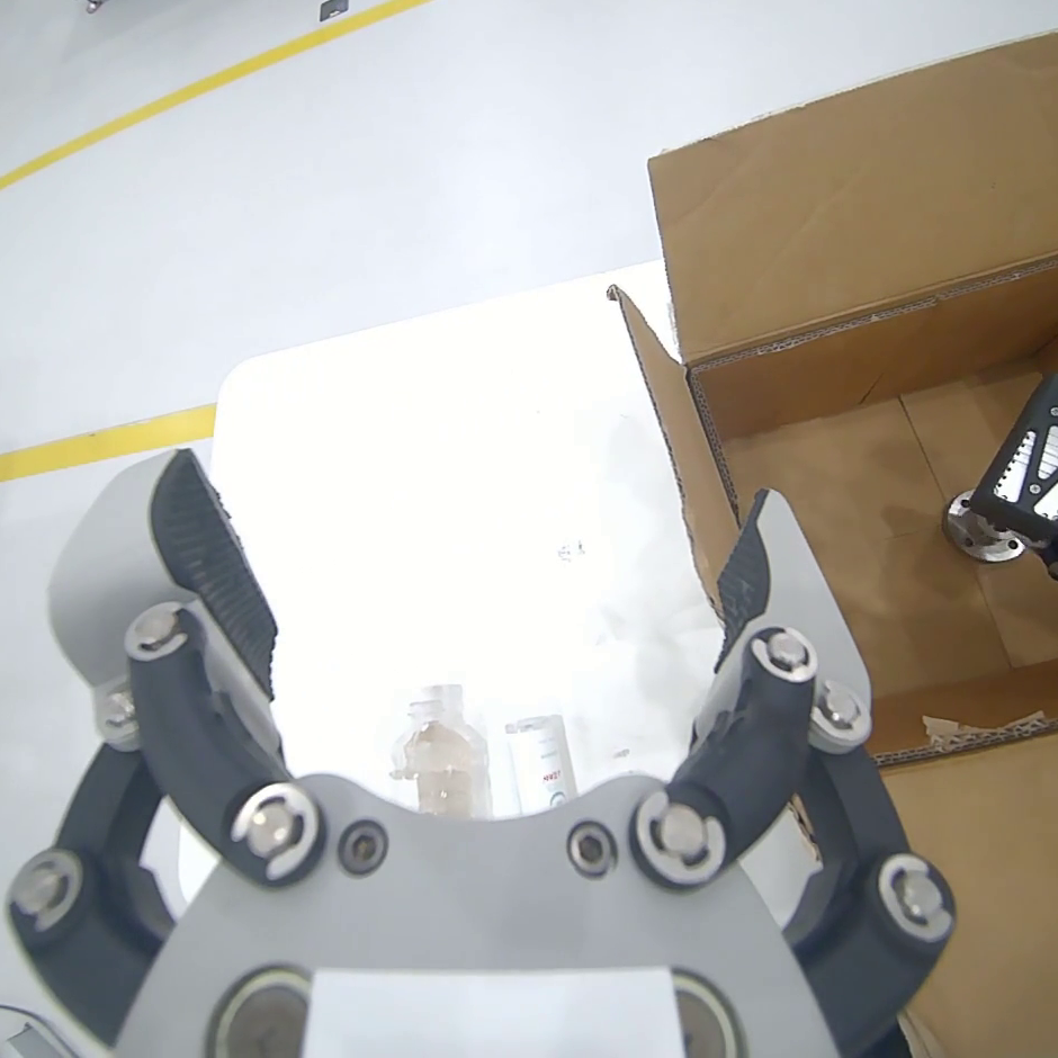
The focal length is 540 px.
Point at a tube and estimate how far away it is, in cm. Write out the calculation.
Location: (541, 759)
Edges: (511, 769), (569, 757)
Apparent size = √((569 - 511)² + (769 - 757)²) = 59 px
Real size ≈ 4.7 cm
Distance from the camera = focal length × real size / apparent size = 540 × 4.7 / 59 = 43.0 cm
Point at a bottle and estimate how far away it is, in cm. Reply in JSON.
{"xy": [446, 752], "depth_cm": 46.3}
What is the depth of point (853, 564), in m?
0.411
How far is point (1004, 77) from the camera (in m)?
0.237
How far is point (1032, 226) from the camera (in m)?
0.277
